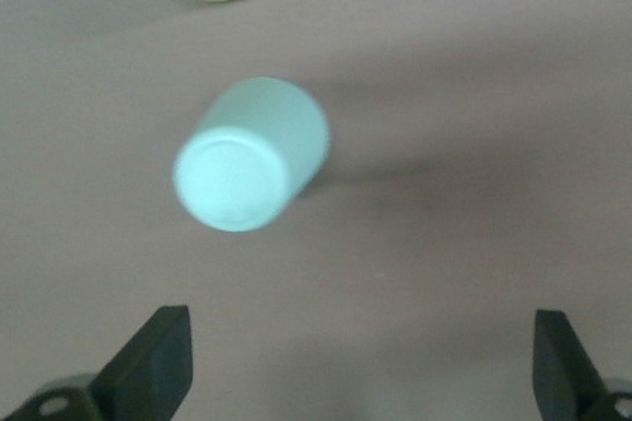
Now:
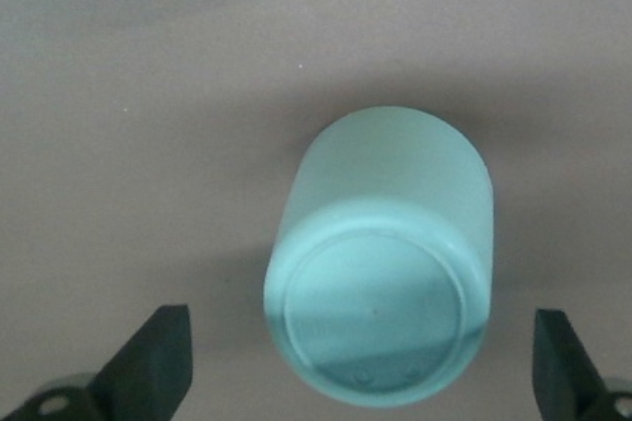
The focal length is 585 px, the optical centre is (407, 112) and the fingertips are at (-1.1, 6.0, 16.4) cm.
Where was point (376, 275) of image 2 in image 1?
[229, 165]
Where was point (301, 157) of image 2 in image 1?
[210, 108]
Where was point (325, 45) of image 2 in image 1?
[216, 42]
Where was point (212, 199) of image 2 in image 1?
[157, 136]
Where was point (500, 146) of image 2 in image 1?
[330, 97]
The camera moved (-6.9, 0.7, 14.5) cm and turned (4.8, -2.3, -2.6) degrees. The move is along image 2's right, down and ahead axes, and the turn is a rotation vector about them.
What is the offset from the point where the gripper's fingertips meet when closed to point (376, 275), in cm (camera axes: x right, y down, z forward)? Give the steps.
In image 1: (229, 165)
Lens distortion: small
Corrected for the turn = (229, 165) rotated by (-4.8, 2.3, 2.6) degrees = (249, 206)
Parallax in x = 249 − 376 = -127 px
Pixels from centre = 249 − 407 = -158 px
Depth = (focal length × move right − pixels from centre × move ahead) / parallax = (585 × (-6.9) − (-158) × 14.5) / (-127) = (-4036.5 − (-2291)) / (-127) = -1745.5 / (-127) = 13.7 cm
Right of the camera = (x − centre x) × depth / focal length = (376 − 407) × 13.7 / 585 = -0.7 cm
Down from the camera = (y − centre y) × depth / focal length = (275 − 112) × 13.7 / 585 = 3.8 cm
From the fingertips = (right, down, depth) − fingertips = (-0.7, 3.8, 13.7) − (-1.1, 6.0, 16.4) = (0.4, -2.2, -2.7) cm
If I closed now, would that point be between the fingertips? no
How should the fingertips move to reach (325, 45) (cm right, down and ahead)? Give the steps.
In image 1: (216, 42)
Lens distortion: small
Corrected for the turn = (216, 42) rotated by (-4.8, 2.3, 2.6) degrees = (245, 84)
Parallax in x = 245 − 325 = -80 px
Pixels from centre = 245 − 407 = -162 px
Depth = (focal length × move right − pixels from centre × move ahead) / parallax = (585 × (-6.9) − (-162) × 14.5) / (-80) = (-4036.5 − (-2349)) / (-80) = -1687.5 / (-80) = 21.1 cm
Right of the camera = (x − centre x) × depth / focal length = (325 − 407) × 21.1 / 585 = -3.0 cm
Down from the camera = (y − centre y) × depth / focal length = (45 − 112) × 21.1 / 585 = -2.4 cm
From the fingertips = (right, down, depth) − fingertips = (-3.0, -2.4, 21.1) − (-1.1, 6.0, 16.4) = (-1.9, -8.4, 4.7) cm
If I closed now, would that point be between the fingertips? no
